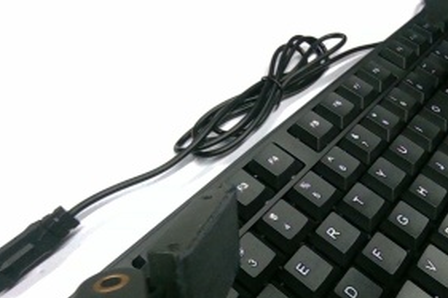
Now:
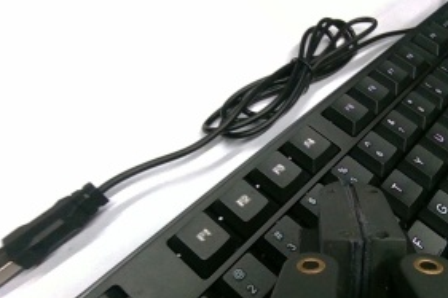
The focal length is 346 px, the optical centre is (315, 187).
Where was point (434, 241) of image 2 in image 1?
[394, 252]
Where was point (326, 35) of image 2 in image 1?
[297, 52]
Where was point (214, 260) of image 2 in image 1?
hidden
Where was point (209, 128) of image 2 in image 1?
[180, 148]
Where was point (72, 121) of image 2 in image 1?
[47, 146]
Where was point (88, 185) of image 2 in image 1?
[58, 209]
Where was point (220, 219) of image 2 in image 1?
hidden
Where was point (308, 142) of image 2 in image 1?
[272, 160]
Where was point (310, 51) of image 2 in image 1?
[280, 69]
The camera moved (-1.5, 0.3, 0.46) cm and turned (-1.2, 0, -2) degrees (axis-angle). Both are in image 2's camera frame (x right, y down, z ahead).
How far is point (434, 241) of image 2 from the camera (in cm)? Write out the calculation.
In image 1: (394, 252)
Lens distortion: small
Without the rotation = (394, 252) rotated by (1.2, 0, 2) degrees = (392, 247)
Shift in x = 392 − 434 = -42 px
Pixels from centre = 392 − 315 = 77 px
Depth = (focal length × move right − pixels from centre × move ahead) / shift = (346 × (-1.5) − 77 × 0.46) / (-42) = (-519 − 35.42) / (-42) = -554.42 / (-42) = 13.2 cm
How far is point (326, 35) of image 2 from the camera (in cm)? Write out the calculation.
In image 1: (297, 52)
Lens distortion: small
Without the rotation = (297, 52) rotated by (1.2, 0, 2) degrees = (302, 43)
Shift in x = 302 − 326 = -24 px
Pixels from centre = 302 − 315 = -13 px
Depth = (focal length × move right − pixels from centre × move ahead) / shift = (346 × (-1.5) − (-13) × 0.46) / (-24) = (-519 − (-5.98)) / (-24) = -513.02 / (-24) = 21.4 cm
